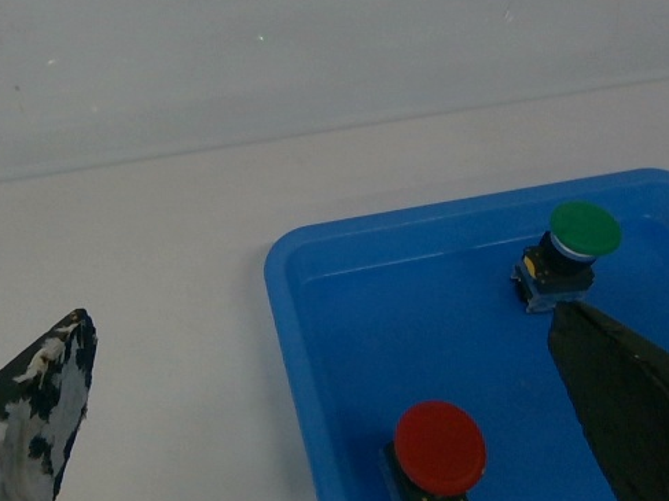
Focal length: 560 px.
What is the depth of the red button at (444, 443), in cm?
24.4
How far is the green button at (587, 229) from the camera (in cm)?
30.8
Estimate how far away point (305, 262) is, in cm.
37.2
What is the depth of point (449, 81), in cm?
51.4
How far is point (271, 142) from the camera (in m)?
0.483
